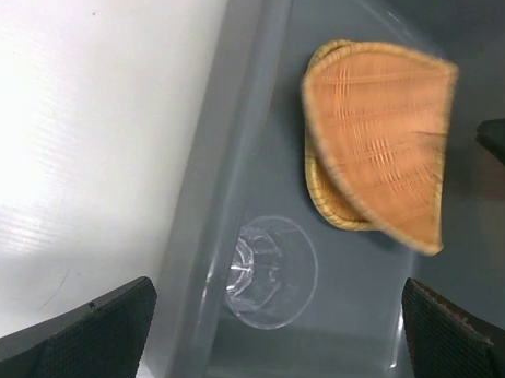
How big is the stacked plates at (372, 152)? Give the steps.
True span: about 19.8 cm
Opposite edges: (366, 230), (382, 42)
Apparent span = sqrt((382 - 366)^2 + (230 - 42)^2) = 189 px
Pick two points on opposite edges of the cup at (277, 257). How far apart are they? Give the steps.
True span: about 11.0 cm
Opposite edges: (260, 328), (287, 218)
Apparent span = sqrt((287 - 260)^2 + (328 - 218)^2) = 113 px
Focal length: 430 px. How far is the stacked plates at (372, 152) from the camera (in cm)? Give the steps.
Depth = focal length * true span / apparent span = 430 * 19.8 / 189 = 45.0 cm
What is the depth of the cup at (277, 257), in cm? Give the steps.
Depth = focal length * true span / apparent span = 430 * 11.0 / 113 = 41.9 cm
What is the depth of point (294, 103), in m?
0.435
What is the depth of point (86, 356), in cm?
10.1
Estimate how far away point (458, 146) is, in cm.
53.7
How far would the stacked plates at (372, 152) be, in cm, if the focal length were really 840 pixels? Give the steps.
Depth = focal length * true span / apparent span = 840 * 19.8 / 189 = 88.0 cm
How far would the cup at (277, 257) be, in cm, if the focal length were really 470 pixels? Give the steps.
Depth = focal length * true span / apparent span = 470 * 11.0 / 113 = 45.8 cm
